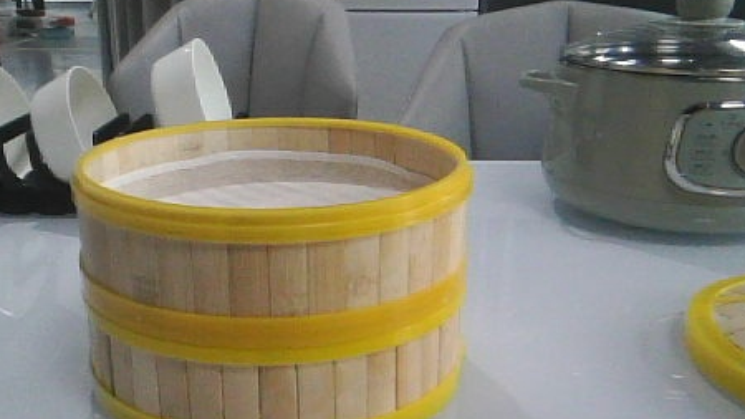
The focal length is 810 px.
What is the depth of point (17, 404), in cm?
46.1
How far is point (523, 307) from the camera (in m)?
0.57
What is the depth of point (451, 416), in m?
0.45
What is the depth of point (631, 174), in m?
0.67
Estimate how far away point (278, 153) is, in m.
0.56
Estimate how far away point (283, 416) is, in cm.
39.1
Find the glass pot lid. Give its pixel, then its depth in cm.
(704, 37), 69.9 cm
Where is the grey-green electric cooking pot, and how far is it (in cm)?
(646, 154), 65.9 cm
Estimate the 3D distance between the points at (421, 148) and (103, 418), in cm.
24.9
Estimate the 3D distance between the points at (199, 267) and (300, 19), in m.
1.29
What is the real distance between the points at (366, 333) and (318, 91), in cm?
116.7
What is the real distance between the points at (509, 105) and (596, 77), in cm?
40.5
